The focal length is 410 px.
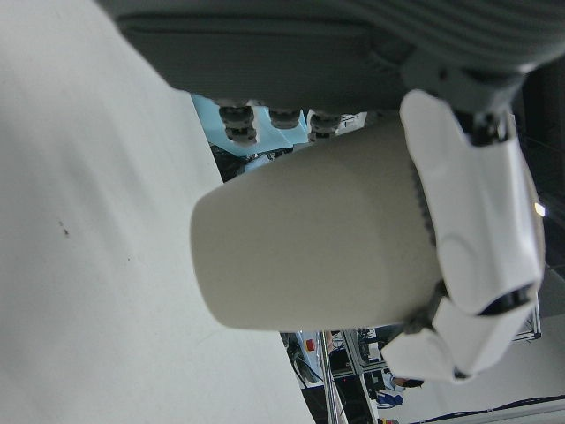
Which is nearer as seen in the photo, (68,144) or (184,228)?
(68,144)

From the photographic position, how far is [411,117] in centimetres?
8.0

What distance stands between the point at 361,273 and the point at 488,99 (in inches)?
2.18

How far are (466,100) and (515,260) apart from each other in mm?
31

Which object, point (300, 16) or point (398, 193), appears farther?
point (398, 193)

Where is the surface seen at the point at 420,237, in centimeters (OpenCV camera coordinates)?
(3.5, 0.7, 10.3)

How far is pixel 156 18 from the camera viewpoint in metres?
0.07

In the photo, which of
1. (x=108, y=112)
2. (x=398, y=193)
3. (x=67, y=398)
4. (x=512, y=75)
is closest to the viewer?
(x=512, y=75)

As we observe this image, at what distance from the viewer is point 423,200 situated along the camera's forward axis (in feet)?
0.33

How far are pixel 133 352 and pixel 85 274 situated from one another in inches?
2.53

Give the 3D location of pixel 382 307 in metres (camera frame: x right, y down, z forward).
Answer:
(0.027, 0.027, 0.111)

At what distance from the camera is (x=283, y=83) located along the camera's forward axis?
0.287 ft

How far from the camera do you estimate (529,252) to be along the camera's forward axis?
77 mm

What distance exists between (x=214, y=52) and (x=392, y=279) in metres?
0.07

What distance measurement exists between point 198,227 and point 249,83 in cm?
6.0

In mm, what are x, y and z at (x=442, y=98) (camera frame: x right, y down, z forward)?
(28, -20, 73)

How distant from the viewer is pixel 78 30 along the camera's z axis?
0.30 metres

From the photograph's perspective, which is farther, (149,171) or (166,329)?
(149,171)

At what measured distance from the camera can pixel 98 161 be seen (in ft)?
0.93

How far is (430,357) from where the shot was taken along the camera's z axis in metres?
0.10

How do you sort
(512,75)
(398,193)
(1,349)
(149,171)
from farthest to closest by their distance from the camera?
(149,171)
(1,349)
(398,193)
(512,75)

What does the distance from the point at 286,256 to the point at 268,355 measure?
47.3cm

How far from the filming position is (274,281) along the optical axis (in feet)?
0.39
